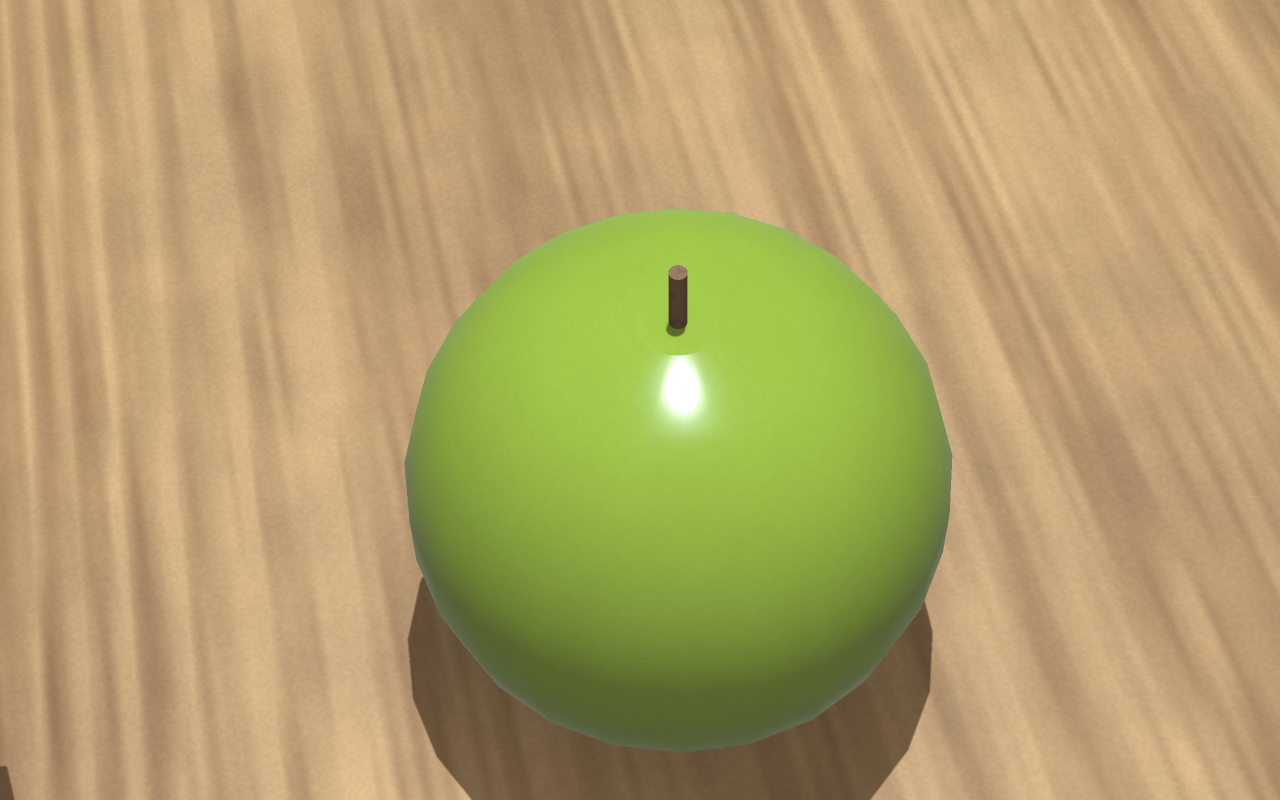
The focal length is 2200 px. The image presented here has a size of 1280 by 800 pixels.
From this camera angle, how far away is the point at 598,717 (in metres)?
0.30

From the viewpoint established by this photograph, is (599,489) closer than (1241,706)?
Yes

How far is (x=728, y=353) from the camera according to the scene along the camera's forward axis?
0.29 metres

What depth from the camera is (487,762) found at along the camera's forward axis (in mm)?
336

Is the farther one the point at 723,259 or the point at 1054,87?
the point at 1054,87

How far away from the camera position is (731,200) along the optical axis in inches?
15.91

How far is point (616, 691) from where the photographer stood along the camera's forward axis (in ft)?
0.97

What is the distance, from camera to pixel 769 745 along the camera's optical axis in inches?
13.26

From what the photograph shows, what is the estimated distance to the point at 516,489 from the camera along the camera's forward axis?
29.0 centimetres

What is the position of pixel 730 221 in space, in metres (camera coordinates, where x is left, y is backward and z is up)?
(-0.013, -0.312, 0.025)

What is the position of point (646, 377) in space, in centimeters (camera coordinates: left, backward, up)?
(-0.1, -28.9, 0.3)

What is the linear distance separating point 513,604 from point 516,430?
23 mm

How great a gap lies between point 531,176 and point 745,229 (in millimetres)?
105

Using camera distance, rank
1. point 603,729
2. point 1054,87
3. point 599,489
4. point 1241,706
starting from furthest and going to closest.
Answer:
point 1054,87, point 1241,706, point 603,729, point 599,489

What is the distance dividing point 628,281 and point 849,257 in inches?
4.13

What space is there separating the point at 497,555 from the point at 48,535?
0.343ft

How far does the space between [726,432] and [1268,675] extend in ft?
0.36

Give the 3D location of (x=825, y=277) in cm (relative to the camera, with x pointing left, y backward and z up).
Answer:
(-2.6, -30.5, 1.7)

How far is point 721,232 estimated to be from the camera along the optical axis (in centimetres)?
30.8

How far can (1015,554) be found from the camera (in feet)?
1.17

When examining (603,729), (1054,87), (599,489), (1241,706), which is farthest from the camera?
(1054,87)

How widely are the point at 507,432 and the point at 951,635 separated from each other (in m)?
0.09
